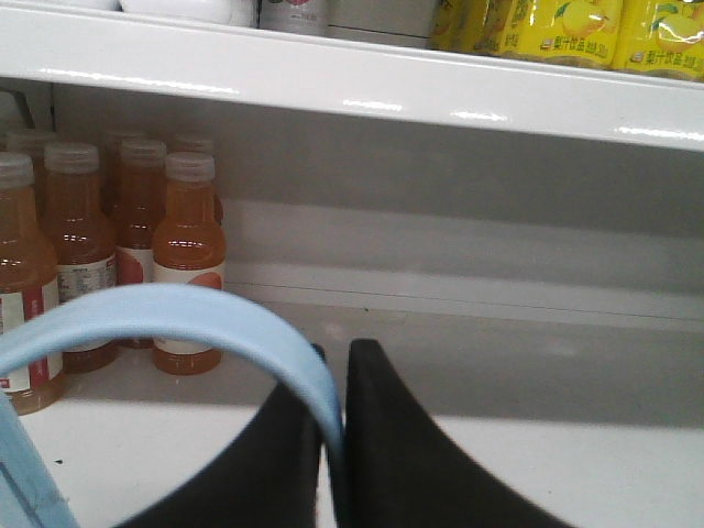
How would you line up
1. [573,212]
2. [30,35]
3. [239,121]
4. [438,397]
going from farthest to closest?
[573,212]
[239,121]
[438,397]
[30,35]

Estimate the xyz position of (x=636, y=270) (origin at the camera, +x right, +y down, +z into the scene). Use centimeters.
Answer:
(37.4, 3.7, 68.7)

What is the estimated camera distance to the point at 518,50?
0.339 meters

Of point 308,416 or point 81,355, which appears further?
point 81,355

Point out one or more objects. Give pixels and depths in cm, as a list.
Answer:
- basket [28,484]: 16.4 cm

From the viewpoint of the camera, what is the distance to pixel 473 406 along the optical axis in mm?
515

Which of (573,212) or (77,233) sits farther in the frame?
(573,212)

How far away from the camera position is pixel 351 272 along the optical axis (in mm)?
660

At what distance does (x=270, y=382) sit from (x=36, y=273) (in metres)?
0.222

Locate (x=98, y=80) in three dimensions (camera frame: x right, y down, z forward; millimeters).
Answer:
(-98, -65, 222)

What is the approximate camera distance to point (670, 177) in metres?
0.648

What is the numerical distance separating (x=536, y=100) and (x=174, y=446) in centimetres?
36.0

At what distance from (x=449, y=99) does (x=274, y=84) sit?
77 mm

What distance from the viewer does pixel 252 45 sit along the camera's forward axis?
0.741 ft

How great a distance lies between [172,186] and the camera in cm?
45.9

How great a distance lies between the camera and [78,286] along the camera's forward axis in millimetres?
455

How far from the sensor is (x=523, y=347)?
2.066 ft

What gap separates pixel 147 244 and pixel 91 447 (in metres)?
0.172
